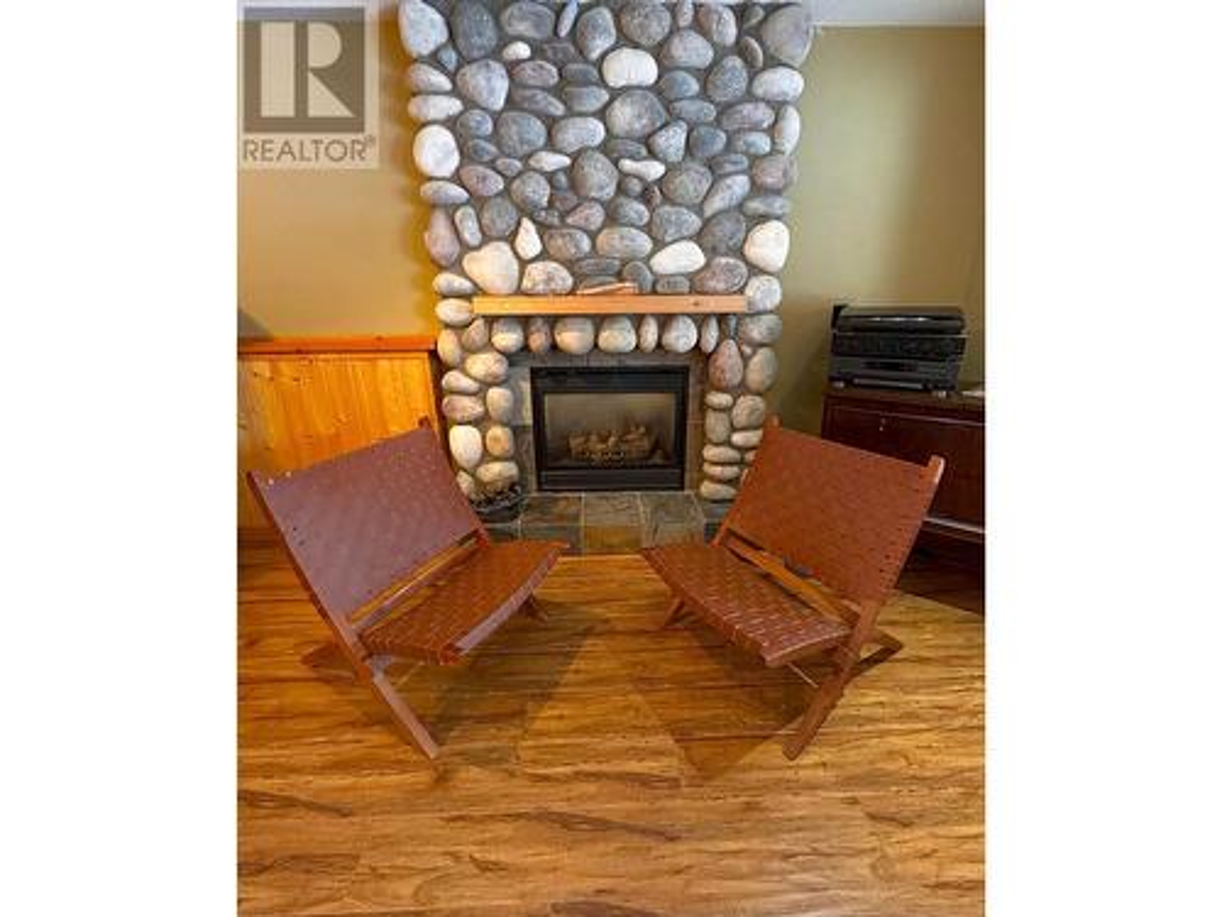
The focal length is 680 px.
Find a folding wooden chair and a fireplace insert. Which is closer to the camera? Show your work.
Folding wooden chair: pixel (399, 561), depth: about 247.4 cm
Fireplace insert: pixel (609, 426), depth: about 384.5 cm
Comparison: 247.4 < 384.5
Answer: folding wooden chair
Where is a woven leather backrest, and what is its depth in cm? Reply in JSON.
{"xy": [367, 517], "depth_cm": 241.8}
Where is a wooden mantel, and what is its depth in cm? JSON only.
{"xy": [612, 304], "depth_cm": 334.8}
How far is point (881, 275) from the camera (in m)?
3.743
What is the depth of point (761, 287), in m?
3.485
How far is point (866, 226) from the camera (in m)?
3.683
